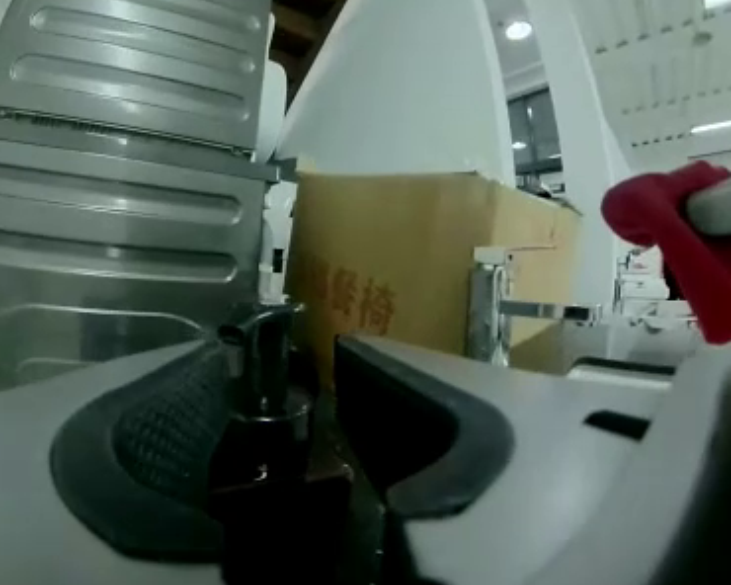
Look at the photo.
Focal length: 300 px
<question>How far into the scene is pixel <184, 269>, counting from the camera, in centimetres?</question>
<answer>39.1 centimetres or so.</answer>
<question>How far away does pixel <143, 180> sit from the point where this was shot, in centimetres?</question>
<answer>I'd say 32.0 centimetres.</answer>
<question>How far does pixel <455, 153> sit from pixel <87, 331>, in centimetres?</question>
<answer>117.3 centimetres or so.</answer>
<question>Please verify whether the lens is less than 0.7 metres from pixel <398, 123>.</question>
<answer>no</answer>
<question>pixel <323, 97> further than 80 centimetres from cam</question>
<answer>yes</answer>
